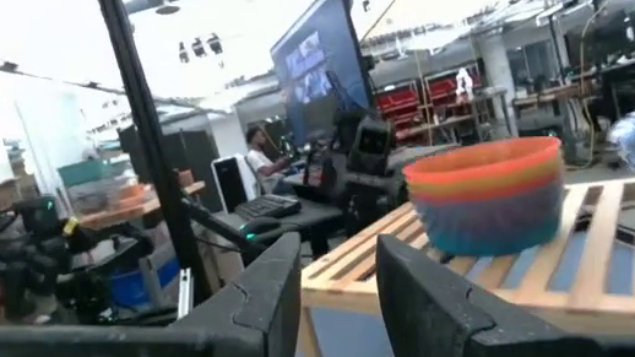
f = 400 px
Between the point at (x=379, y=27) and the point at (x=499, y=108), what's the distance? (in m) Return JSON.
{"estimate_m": 1.70}

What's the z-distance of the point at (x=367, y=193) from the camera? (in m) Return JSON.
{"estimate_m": 0.59}

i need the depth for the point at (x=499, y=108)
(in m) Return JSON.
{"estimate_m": 4.69}

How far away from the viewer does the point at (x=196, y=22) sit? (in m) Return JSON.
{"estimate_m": 4.68}

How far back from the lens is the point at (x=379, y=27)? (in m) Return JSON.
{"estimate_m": 4.81}

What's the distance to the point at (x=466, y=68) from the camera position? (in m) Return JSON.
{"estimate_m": 4.85}

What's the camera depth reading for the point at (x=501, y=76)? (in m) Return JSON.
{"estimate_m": 4.83}

